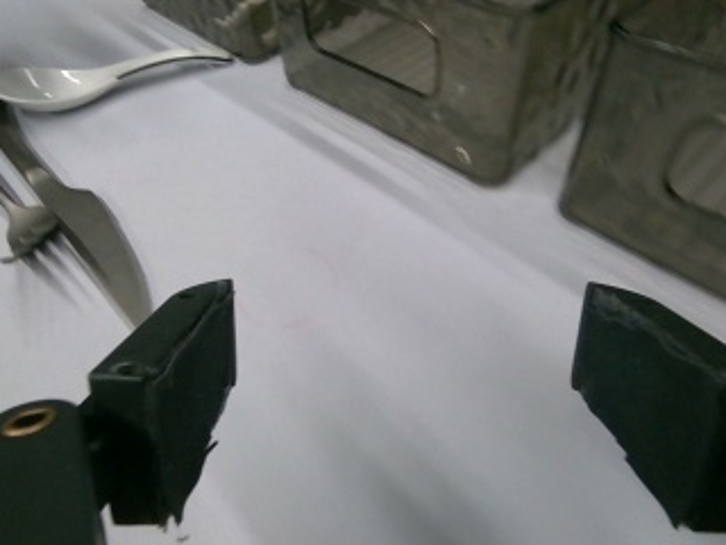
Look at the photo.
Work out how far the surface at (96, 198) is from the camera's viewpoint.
23 centimetres

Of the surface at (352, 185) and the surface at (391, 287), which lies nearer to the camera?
the surface at (391, 287)

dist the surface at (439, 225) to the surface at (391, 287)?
4 centimetres

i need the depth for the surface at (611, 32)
15 centimetres

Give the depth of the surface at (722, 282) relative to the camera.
17 centimetres

